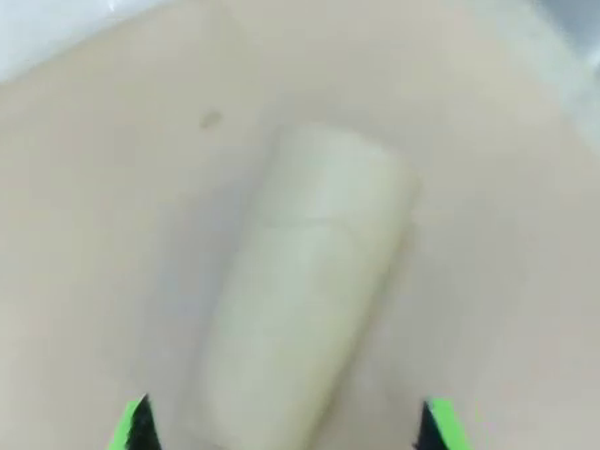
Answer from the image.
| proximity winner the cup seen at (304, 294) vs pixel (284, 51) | the cup seen at (304, 294) |
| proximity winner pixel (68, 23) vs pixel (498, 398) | pixel (498, 398) |
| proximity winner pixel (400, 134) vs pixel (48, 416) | pixel (48, 416) |
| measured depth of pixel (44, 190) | 31.0 centimetres |
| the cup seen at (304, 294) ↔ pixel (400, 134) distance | 15.3 centimetres |
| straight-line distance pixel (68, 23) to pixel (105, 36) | 5.0 centimetres |
